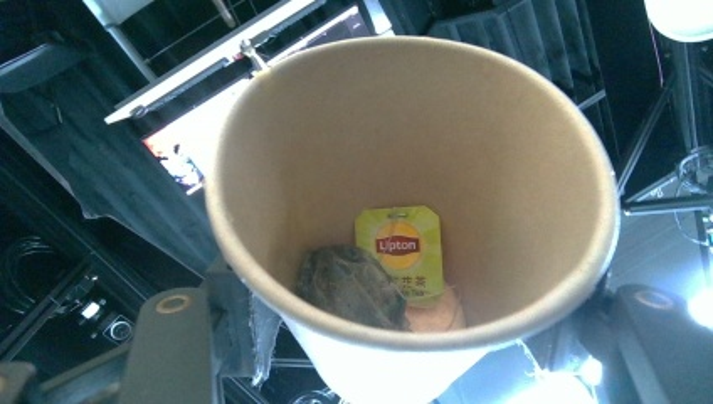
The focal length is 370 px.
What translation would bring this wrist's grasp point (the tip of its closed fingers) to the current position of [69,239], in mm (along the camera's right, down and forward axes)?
(-876, 109, 986)

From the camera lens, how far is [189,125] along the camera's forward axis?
1893 mm

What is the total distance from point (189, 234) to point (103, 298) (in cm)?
109.0

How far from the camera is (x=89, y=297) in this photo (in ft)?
3.620

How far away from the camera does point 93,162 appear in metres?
2.006

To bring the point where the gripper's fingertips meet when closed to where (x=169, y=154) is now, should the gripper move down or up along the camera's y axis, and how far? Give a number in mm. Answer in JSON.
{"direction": "up", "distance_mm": 256}

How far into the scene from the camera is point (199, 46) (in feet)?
6.214

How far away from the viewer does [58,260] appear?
1.095 metres

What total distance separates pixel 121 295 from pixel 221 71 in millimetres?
1187

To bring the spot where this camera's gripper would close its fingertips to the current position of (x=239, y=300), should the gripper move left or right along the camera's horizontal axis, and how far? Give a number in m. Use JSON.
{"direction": "left", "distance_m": 0.031}

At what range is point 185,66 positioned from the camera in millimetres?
1403

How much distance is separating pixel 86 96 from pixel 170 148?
0.514m

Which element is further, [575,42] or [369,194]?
[575,42]

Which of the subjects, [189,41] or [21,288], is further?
[189,41]

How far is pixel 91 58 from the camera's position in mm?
1856

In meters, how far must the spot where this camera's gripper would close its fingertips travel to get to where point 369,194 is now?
0.011

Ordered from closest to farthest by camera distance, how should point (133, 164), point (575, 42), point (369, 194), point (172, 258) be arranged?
point (369, 194), point (172, 258), point (575, 42), point (133, 164)

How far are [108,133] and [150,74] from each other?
47.6 centimetres

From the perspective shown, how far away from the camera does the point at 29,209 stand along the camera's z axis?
1052mm

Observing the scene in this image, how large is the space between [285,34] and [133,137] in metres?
0.991

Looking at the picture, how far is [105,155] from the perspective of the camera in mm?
2007

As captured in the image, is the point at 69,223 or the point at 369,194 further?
the point at 69,223

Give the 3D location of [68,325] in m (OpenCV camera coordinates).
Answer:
(-0.822, 0.354, 1.036)

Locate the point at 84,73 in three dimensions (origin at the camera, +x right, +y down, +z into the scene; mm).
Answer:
(-1389, -658, 1859)

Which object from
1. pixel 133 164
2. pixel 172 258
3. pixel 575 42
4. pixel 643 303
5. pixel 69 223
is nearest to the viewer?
pixel 643 303

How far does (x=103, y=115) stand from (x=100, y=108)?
0.037 meters

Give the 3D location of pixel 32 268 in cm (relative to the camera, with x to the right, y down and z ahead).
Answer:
(-92.6, 19.2, 104.0)
